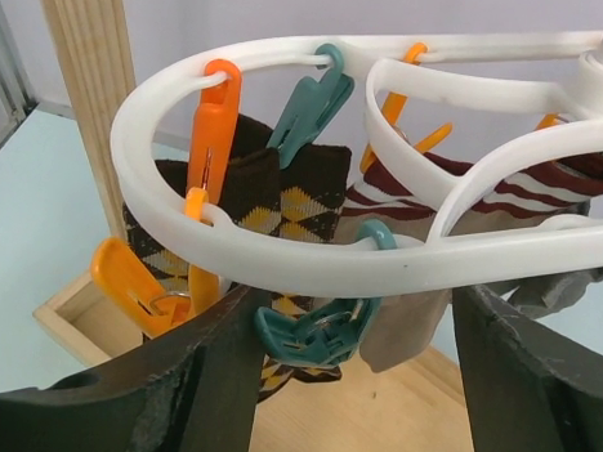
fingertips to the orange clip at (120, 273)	6.7 centimeters
